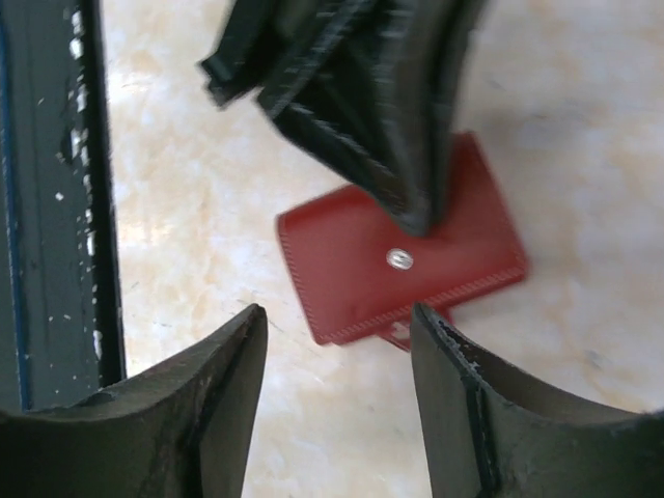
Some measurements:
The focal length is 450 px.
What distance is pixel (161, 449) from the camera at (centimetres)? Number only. 6.6
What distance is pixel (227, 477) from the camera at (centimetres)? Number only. 10.2
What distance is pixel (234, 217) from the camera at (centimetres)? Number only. 26.0
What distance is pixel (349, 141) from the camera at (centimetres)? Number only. 15.9
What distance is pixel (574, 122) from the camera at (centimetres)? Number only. 20.4
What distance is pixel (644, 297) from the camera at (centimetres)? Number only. 19.6
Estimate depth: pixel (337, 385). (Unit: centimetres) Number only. 24.2
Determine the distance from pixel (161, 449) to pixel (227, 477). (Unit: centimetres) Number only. 4.3
